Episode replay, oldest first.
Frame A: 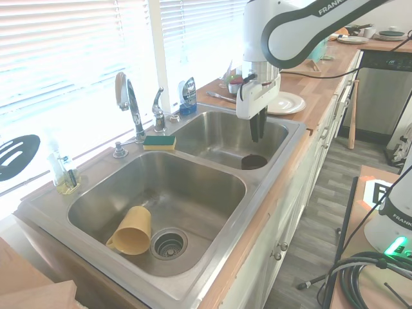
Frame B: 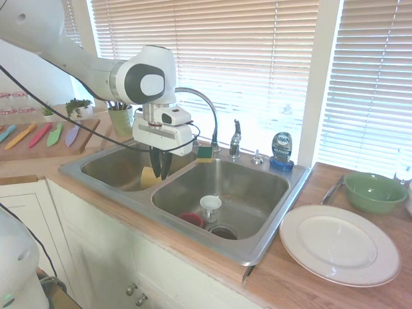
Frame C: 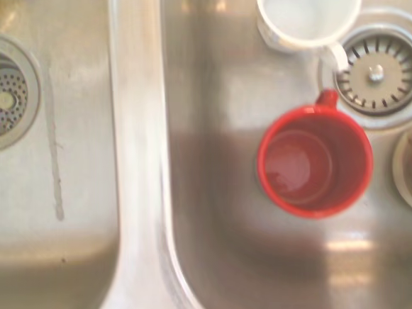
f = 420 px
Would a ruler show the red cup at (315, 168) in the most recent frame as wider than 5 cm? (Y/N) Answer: Y.
